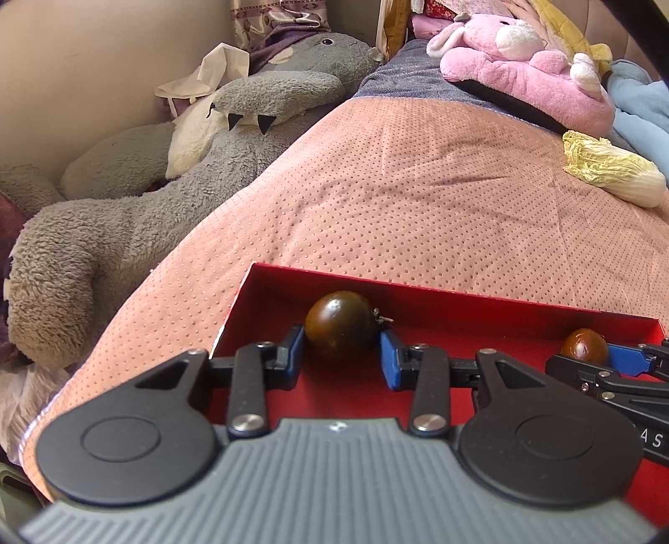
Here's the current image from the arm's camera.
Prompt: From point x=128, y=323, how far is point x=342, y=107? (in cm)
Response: I'd say 41.7 cm.

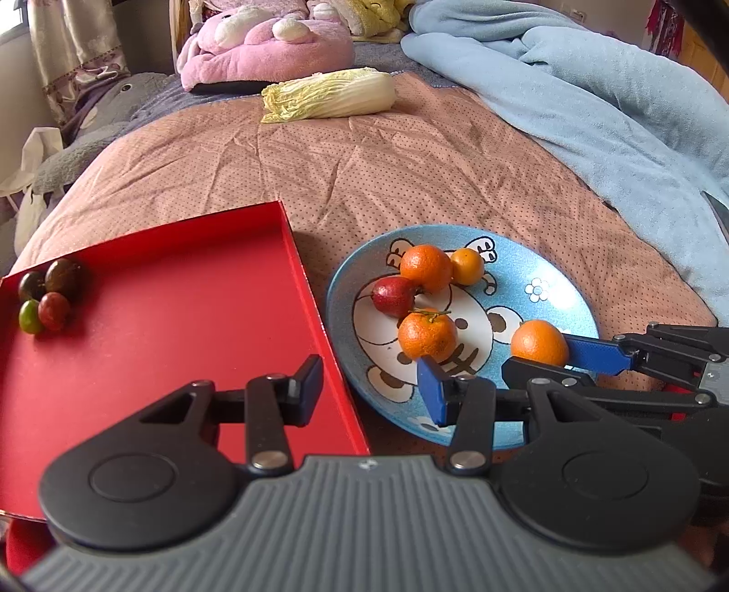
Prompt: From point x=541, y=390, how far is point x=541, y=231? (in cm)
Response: I'd say 27.4 cm.

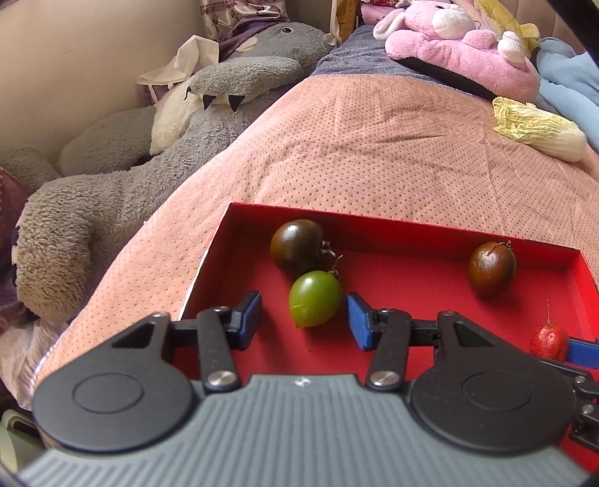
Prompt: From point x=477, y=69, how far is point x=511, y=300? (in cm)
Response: I'd say 45.3 cm.

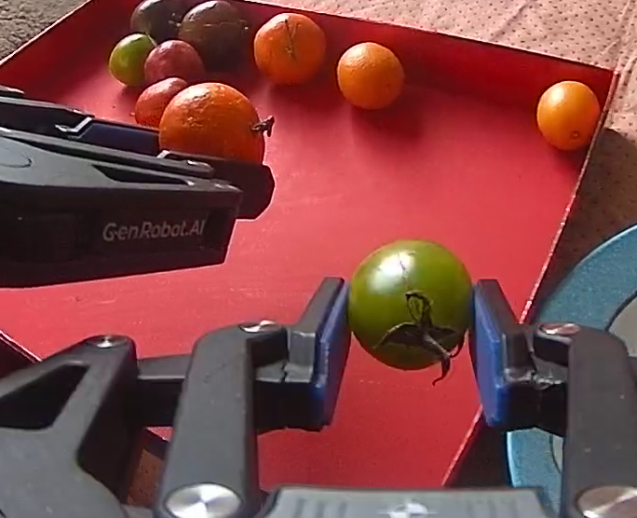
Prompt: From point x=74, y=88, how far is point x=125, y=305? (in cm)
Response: I'd say 18.3 cm.

